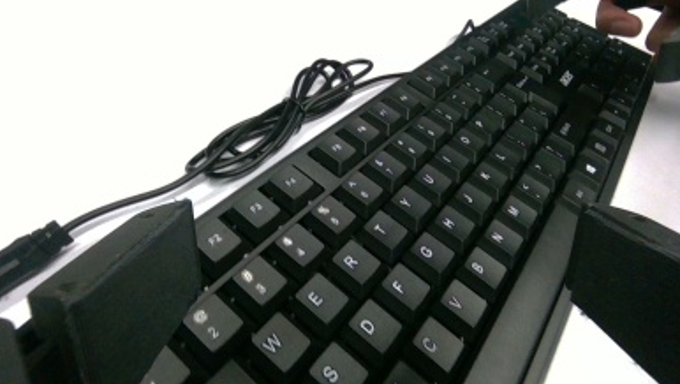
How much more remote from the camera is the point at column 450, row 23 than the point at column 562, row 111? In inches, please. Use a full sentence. The offset in depth of the point at column 450, row 23 relative to the point at column 562, row 111 is 3.1 inches.
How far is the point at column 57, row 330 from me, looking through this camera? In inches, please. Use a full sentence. The camera is separated from the point at column 57, row 330 by 2.1 inches.
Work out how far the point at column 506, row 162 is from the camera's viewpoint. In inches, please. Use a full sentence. In this image, the depth of the point at column 506, row 162 is roughly 7.4 inches.
